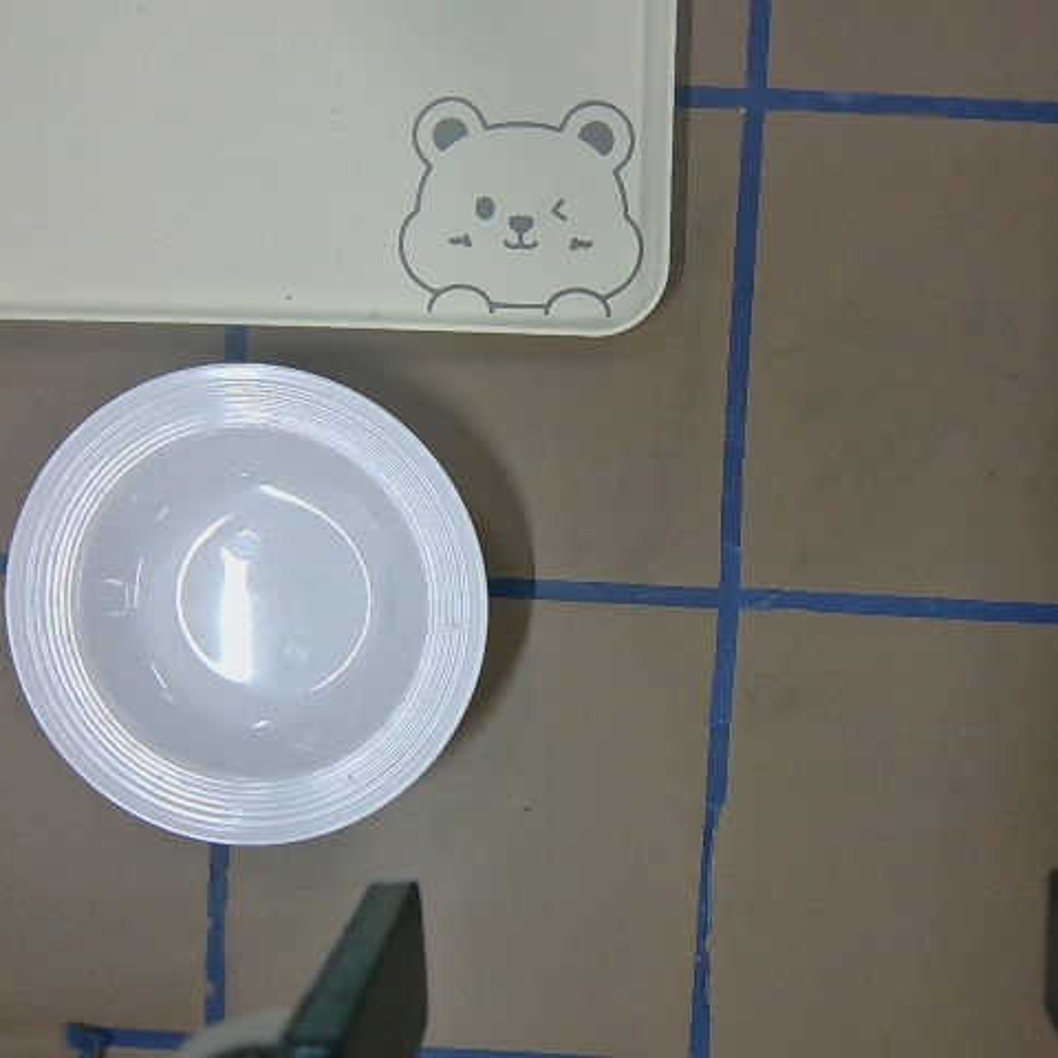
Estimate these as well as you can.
Would the plate at pixel <247, 578> make it through a 40 cm-wide passage? (Y/N)
Y
How much distance separates the camera from the tray at pixel <322, 164>?
49.0 cm
Please compute the straight-line distance between the tray at pixel <322, 164> and the plate at pixel <247, 578>.
20.3 cm
please estimate depth for the plate at pixel <247, 578>
49.8 cm
